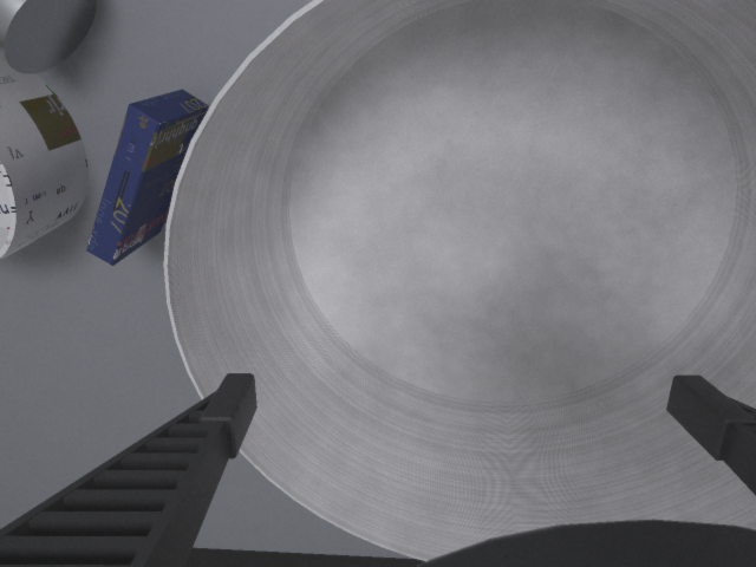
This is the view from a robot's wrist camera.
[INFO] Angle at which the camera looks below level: 59 deg
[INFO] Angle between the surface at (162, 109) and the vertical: 0 deg
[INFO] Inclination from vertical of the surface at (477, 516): 2 deg
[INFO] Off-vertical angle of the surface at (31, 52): 0 deg
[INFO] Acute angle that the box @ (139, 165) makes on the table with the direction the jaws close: 59 deg
